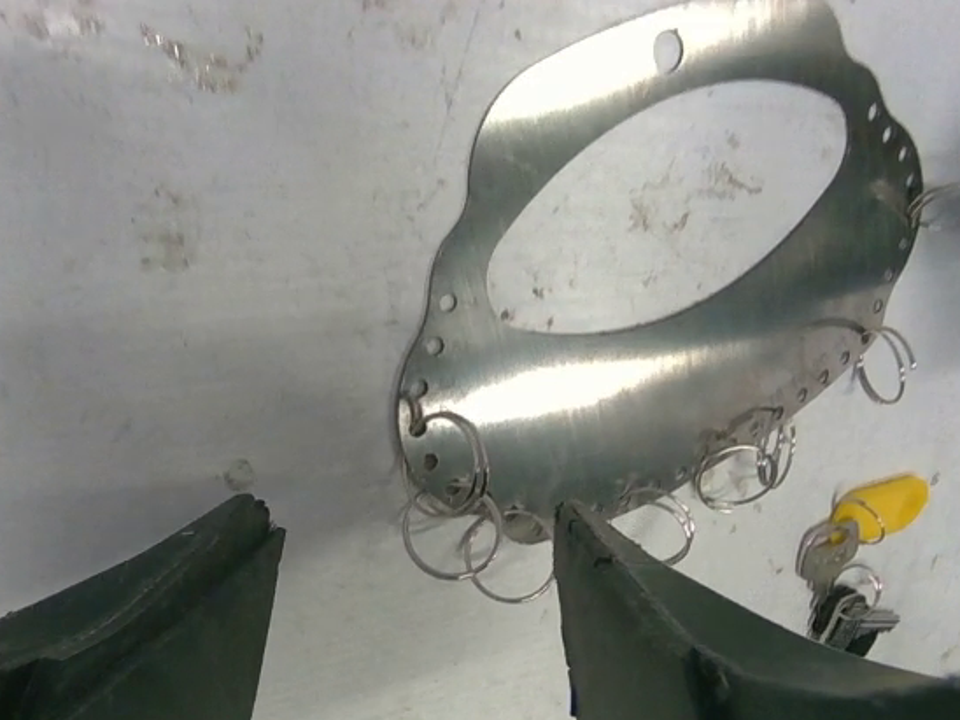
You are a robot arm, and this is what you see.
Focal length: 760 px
1. Along the approach axis only, how far from the fingertips to the yellow tag at 880,503? Use a full sentence.
Along the tool axis, the yellow tag at 880,503 sits beyond the tool tip by 6.8 centimetres.
2. left or right to line up w/ the yellow tag at 880,503? Use a full sentence.
In this image, the yellow tag at 880,503 sits on the gripper's right.
